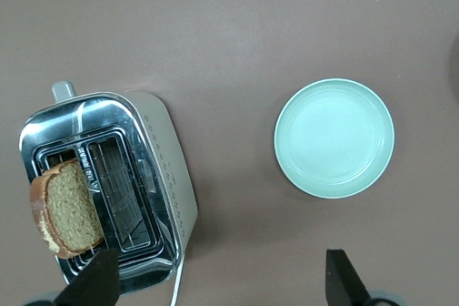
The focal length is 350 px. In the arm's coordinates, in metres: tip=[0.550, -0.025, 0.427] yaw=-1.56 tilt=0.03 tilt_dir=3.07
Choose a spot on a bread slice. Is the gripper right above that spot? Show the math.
Bread slice: pixel (62, 205)
Going straight down, the gripper lands at: (240, 130)
Offset right in the picture ~ -0.199 m
Offset up in the picture ~ -0.053 m
Picture right, in the arm's axes = (cos(yaw), sin(yaw)) = (cos(-1.56), sin(-1.56)) = (0.011, -1.000)
Picture up, in the arm's axes = (-sin(yaw), cos(yaw)) = (1.000, 0.011)
Move = offset right * picture right + offset up * picture up = -0.199 * (0.011, -1.000) + (-0.053) * (1.000, 0.011) = (-0.055, 0.198) m
New position = tip + move = (0.550, -0.025) + (-0.055, 0.198) = (0.495, 0.173) m
Length of the move = sqrt((-0.055)**2 + 0.198**2) = 0.205 m
Lined up (within 0.02 m)? 0.205 >= 0.02, so no
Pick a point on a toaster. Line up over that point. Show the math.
Toaster: pixel (122, 139)
Going straight down, the gripper lands at: (240, 130)
Offset right in the picture ~ -0.135 m
Offset up in the picture ~ 0.016 m, after correcting for the viewing angle (in raw pixels, the point is below the landing spot)
Picture right, in the arm's axes = (cos(yaw), sin(yaw)) = (cos(-1.56), sin(-1.56)) = (0.011, -1.000)
Picture up, in the arm's axes = (-sin(yaw), cos(yaw)) = (1.000, 0.011)
Move = offset right * picture right + offset up * picture up = -0.135 * (0.011, -1.000) + 0.016 * (1.000, 0.011) = (0.015, 0.135) m
New position = tip + move = (0.550, -0.025) + (0.015, 0.135) = (0.565, 0.110) m
Length of the move = sqrt(0.015**2 + 0.135**2) = 0.136 m
Lined up before moving (within 0.02 m)? 0.136 >= 0.02, so no
